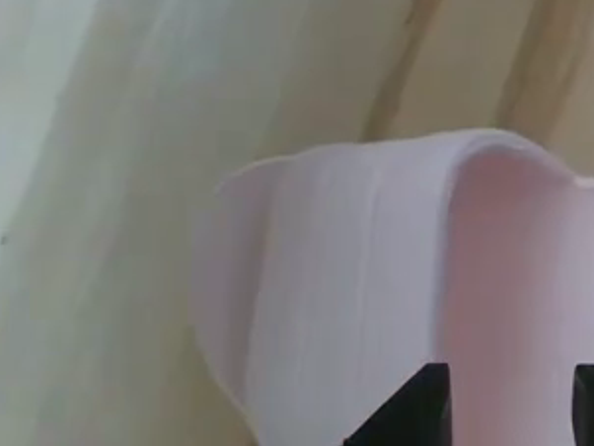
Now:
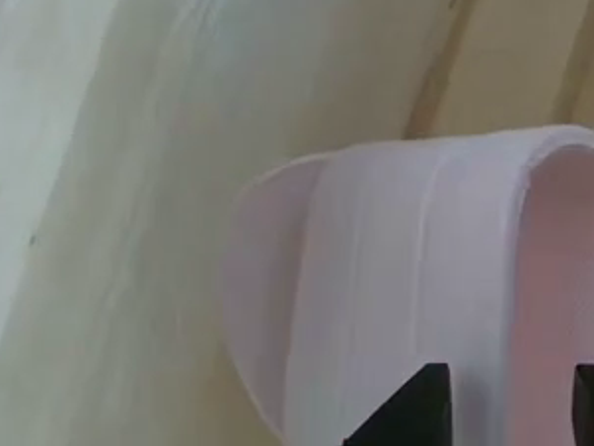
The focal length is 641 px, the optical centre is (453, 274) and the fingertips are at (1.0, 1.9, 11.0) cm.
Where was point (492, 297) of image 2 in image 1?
[425, 285]
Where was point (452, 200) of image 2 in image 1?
[394, 197]
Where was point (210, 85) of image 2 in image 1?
[180, 94]
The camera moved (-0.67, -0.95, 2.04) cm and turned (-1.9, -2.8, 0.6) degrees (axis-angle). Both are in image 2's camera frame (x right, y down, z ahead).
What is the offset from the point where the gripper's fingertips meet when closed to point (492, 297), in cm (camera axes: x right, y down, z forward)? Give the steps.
In image 1: (425, 285)
Lens distortion: small
With the camera's turn undone = (425, 285) rotated by (1.9, 2.8, -0.6) degrees = (456, 264)
Disparity in x = 456 - 492 = -36 px
Pixels from centre = 456 - 453 = 3 px
Depth = (focal length · move right - pixels from centre · move ahead) / disparity = (641 · (-0.67) - 3 · 2.04) / (-36) = (-429.47 - 6.12) / (-36) = -435.59 / (-36) = 12.1 cm
Right of the camera = (x - centre x) · depth / focal length = (492 - 453) · 12.1 / 641 = 0.7 cm
Down from the camera = (y - centre y) · depth / focal length = (297 - 274) · 12.1 / 641 = 0.4 cm
From the fingertips = (right, down, depth) - fingertips = (0.7, 0.4, 12.1) - (1.0, 1.9, 11.0) = (-0.3, -1.5, 1.1) cm
Would closing now pinch that exact spot? no
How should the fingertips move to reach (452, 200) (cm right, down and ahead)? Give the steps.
In image 1: (394, 197)
Lens distortion: small
With the camera's turn undone = (394, 197) rotated by (1.9, 2.8, -0.6) degrees = (424, 176)
Disparity in x = 424 - 452 = -28 px
Pixels from centre = 424 - 453 = -29 px
Depth = (focal length · move right - pixels from centre · move ahead) / disparity = (641 · (-0.67) - (-29) · 2.04) / (-28) = (-429.47 - (-59.16)) / (-28) = -370.31 / (-28) = 13.2 cm
Right of the camera = (x - centre x) · depth / focal length = (452 - 453) · 13.2 / 641 = 0.0 cm
Down from the camera = (y - centre y) · depth / focal length = (200 - 274) · 13.2 / 641 = -1.5 cm
From the fingertips = (right, down, depth) - fingertips = (0.0, -1.5, 13.2) - (1.0, 1.9, 11.0) = (-1.0, -3.4, 2.2) cm
Would closing now pinch that exact spot? no
